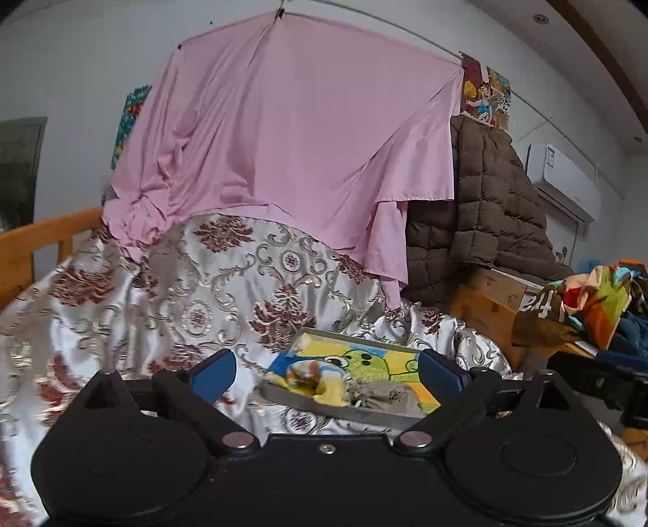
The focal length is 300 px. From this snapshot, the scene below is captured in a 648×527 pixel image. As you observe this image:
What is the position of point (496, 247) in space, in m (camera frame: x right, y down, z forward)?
(0.465, -0.089, 0.741)

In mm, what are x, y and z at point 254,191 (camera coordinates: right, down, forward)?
(-259, -311, 1020)

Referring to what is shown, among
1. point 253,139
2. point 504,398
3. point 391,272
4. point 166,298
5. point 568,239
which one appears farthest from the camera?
point 568,239

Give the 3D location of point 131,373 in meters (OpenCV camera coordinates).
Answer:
(-0.265, 0.126, 0.333)

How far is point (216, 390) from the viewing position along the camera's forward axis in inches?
4.58

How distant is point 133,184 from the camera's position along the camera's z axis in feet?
3.034

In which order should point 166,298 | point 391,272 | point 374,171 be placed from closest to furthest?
point 166,298, point 391,272, point 374,171

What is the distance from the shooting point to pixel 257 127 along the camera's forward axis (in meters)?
0.995

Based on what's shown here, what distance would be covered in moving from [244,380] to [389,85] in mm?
1221

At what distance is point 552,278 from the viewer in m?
0.782

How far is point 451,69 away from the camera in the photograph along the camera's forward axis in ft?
3.670

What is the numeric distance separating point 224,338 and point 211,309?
6.7 cm

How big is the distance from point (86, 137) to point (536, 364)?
1.754 metres

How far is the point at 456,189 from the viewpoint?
33.33 inches

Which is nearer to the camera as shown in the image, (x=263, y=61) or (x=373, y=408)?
(x=373, y=408)

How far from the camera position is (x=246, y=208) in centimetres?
88.4

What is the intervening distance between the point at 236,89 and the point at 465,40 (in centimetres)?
124.0

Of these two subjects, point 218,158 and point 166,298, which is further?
point 218,158

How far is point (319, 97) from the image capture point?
1.036 m

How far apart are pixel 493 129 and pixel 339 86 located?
0.619 m

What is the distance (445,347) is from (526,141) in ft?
4.869

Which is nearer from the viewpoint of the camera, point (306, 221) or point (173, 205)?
point (173, 205)

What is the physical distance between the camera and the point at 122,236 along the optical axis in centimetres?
67.0
